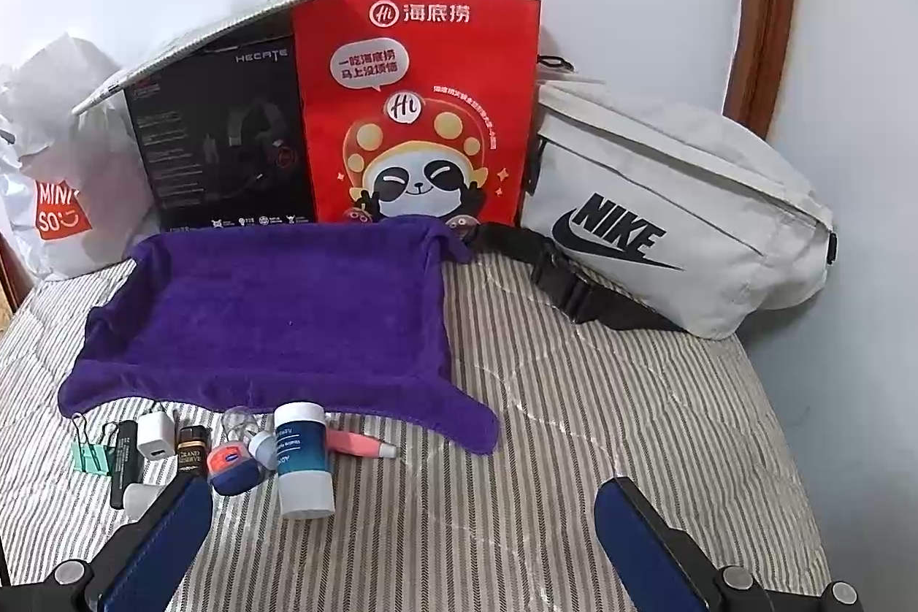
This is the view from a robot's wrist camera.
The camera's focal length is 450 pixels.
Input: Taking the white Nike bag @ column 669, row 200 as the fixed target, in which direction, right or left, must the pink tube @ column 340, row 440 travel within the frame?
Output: Right
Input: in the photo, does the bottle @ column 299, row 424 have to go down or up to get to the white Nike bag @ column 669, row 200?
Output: Up
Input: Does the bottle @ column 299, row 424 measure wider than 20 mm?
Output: Yes
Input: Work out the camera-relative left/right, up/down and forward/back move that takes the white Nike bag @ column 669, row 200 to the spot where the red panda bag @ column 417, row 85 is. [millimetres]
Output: 230 mm left / 118 mm up / 36 mm forward
